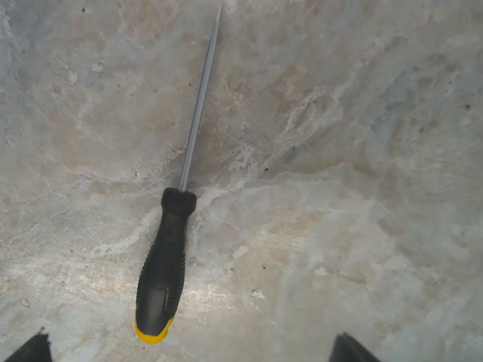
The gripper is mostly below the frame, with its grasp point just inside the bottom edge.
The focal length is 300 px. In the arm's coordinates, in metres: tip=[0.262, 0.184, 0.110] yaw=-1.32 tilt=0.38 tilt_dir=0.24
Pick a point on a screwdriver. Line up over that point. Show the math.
Screwdriver: at (160, 280)
Where the gripper would land: (204, 252)
Error right in the picture ≈ -0.026 m
Error up in the picture ≈ -0.007 m
Picture right, in the arm's axes = (cos(yaw), sin(yaw)) = (cos(-1.32), sin(-1.32)) = (0.248, -0.969)
Picture up, in the arm's axes = (-sin(yaw), cos(yaw)) = (0.969, 0.248)
Move = error right · picture right + error up · picture up = -0.026 · (0.248, -0.969) + (-0.007) · (0.969, 0.248) = (-0.013, 0.023) m
Goal = tip + move = (0.262, 0.184) + (-0.013, 0.023) = (0.249, 0.207) m
Length of the move = √((-0.013)² + 0.023²) = 0.026 m
Already lined up (within 0.02 m)? 0.026 ≥ 0.02, so no
